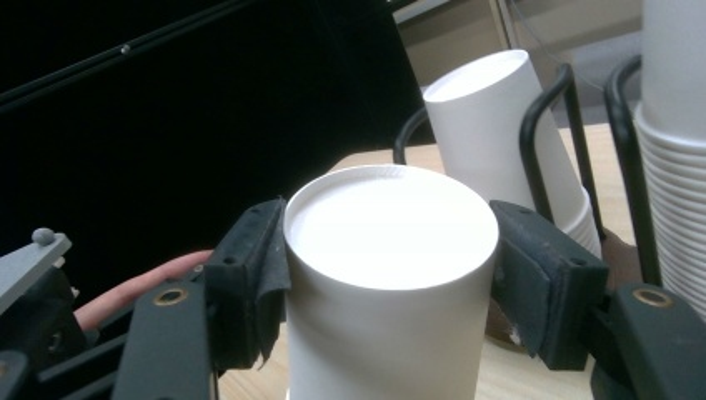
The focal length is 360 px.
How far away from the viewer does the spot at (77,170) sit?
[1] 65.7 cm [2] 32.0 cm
[1]
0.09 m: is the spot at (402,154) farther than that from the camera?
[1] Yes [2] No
[1]
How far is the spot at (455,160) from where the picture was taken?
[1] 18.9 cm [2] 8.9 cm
[1]
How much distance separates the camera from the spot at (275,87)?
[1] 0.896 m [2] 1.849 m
[1]
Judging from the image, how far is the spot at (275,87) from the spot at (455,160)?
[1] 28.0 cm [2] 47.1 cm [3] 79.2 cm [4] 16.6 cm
[3]
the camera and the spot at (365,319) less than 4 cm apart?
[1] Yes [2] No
[2]
